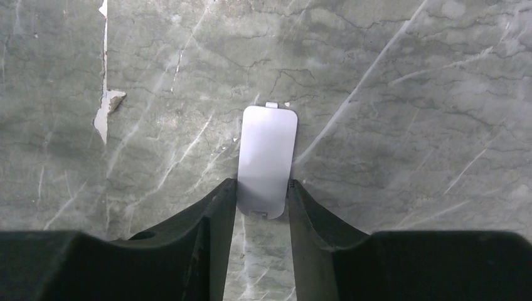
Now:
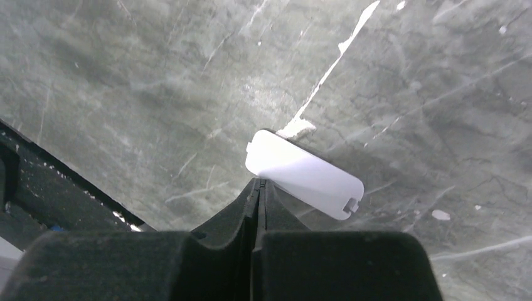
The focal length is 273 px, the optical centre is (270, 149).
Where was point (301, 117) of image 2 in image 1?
[108, 89]
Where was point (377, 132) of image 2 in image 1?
[173, 74]
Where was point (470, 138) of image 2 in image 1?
[243, 46]
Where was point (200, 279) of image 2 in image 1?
on the gripper
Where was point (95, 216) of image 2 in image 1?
out of view
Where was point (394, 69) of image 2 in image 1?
[152, 12]
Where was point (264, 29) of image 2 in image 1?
[33, 21]
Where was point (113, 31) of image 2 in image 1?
out of view
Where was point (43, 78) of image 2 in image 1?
out of view
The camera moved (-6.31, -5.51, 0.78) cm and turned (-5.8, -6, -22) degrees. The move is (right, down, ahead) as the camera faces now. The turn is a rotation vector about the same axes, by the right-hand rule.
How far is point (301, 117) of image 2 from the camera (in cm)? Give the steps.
In image 1: (108, 89)
Lens distortion: small
With the camera's turn undone = (108, 89) rotated by (5.8, 6, 22) degrees = (177, 13)
Shift in x = 177 - 301 = -124 px
Pixels from centre = 177 - 270 = -93 px
Depth = (focal length × move right - pixels from centre × move ahead) / shift = (273 × (-6.31) - (-93) × 0.78) / (-124) = (-1722.63 - (-72.54)) / (-124) = -1650.09 / (-124) = 13.3 cm
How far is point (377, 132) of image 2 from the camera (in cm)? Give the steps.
In image 1: (173, 74)
Lens distortion: small
With the camera's turn undone = (173, 74) rotated by (5.8, 6, 22) degrees = (241, 20)
Shift in x = 241 - 377 = -136 px
Pixels from centre = 241 - 270 = -29 px
Depth = (focal length × move right - pixels from centre × move ahead) / shift = (273 × (-6.31) - (-29) × 0.78) / (-136) = (-1722.63 - (-22.62)) / (-136) = -1700.01 / (-136) = 12.5 cm
